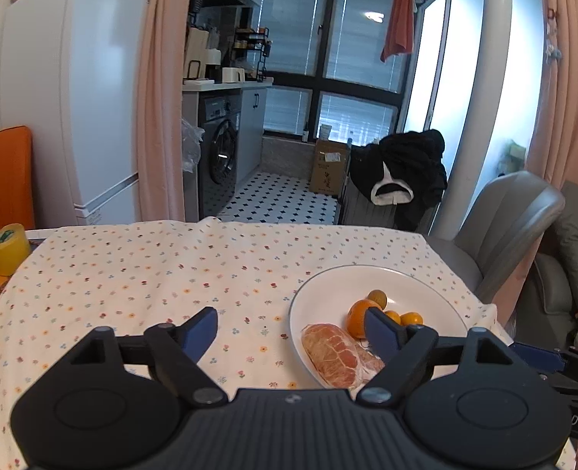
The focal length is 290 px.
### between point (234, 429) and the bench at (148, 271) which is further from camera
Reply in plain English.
For point (234, 429) versus the bench at (148, 271), the deeper object is the bench at (148, 271).

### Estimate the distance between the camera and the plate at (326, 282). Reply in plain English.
The plate at (326, 282) sits 32.4 cm from the camera.

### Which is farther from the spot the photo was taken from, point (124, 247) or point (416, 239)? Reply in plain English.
Given point (124, 247) and point (416, 239), the farther one from the lens is point (416, 239).

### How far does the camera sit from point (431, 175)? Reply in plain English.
From where the picture was taken, point (431, 175) is about 105.1 cm away.

